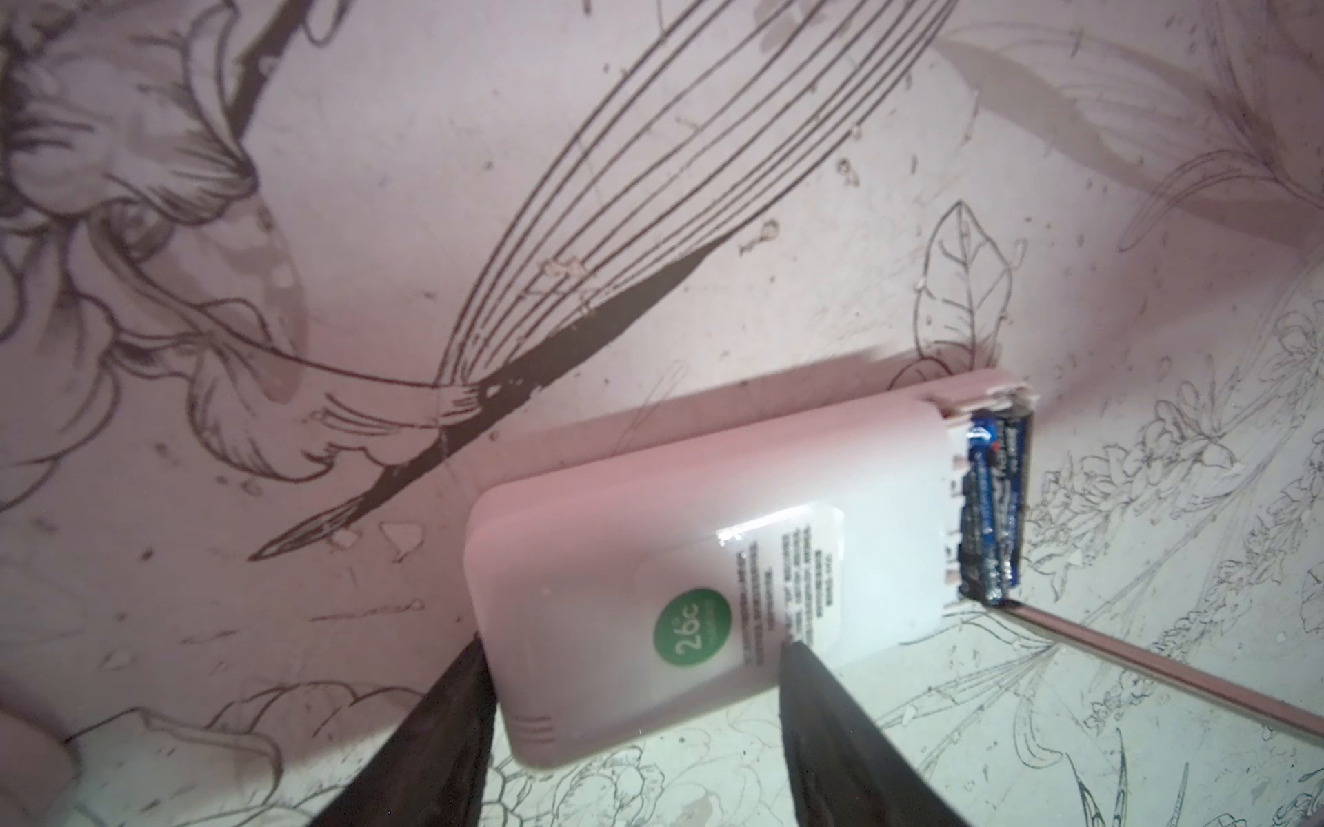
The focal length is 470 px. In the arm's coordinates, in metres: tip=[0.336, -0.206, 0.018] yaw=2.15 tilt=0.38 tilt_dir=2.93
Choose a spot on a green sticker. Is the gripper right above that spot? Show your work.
Green sticker: at (691, 630)
Going straight down, the gripper lands at: (631, 672)
Offset right in the image: about 0.010 m
Offset up in the image: about 0.013 m
Image right, in the arm's axes = (cos(yaw), sin(yaw)) = (cos(2.15), sin(2.15)) = (-0.547, 0.837)
Image up, in the arm's axes = (-sin(yaw), cos(yaw)) = (-0.837, -0.547)
Move = offset right * image right + offset up * image up = 0.010 * (-0.547, 0.837) + 0.013 * (-0.837, -0.547) = (-0.016, 0.001) m
Target = tip + move = (0.336, -0.206) + (-0.016, 0.001) = (0.320, -0.205) m
Length of the move = sqrt((-0.016)^2 + 0.001^2) = 0.016 m
Lined up (within 0.02 m)? 0.016 < 0.02, so yes
